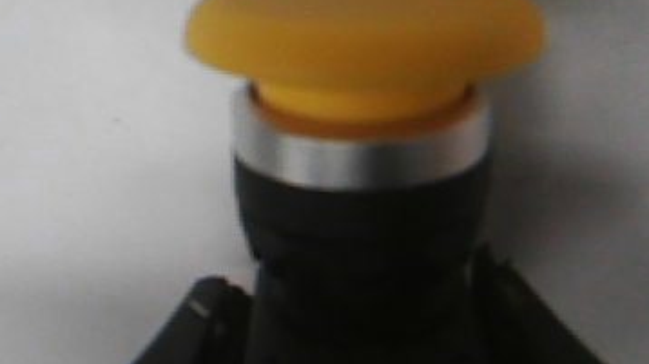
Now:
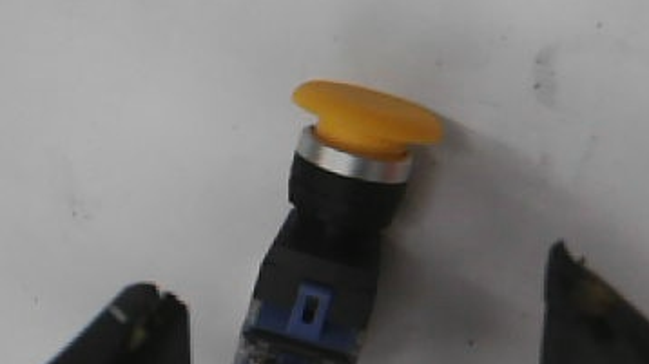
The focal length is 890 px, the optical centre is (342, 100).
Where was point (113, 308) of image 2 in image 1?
on the gripper
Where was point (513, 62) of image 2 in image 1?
out of view
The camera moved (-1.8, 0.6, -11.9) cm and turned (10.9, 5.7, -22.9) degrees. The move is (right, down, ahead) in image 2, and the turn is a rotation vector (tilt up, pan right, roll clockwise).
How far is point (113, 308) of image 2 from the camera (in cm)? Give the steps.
In image 1: it moves with the camera, so can't triangulate
Estimated depth ≈ 10.3 cm
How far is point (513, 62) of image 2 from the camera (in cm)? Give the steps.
In image 1: out of view, so can't triangulate
Estimated depth ≈ 24.1 cm
